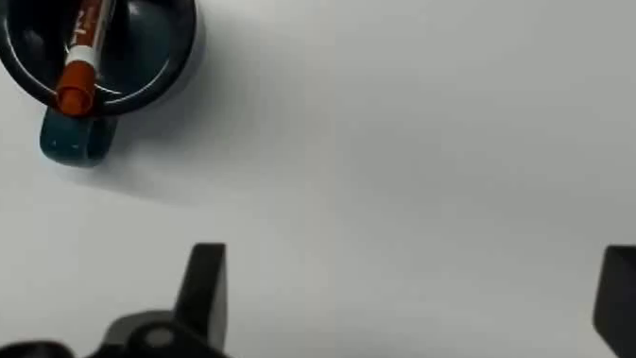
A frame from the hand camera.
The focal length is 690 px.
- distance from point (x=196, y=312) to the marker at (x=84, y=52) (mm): 260
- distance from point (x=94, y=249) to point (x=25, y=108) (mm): 101
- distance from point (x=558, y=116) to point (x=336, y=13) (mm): 158
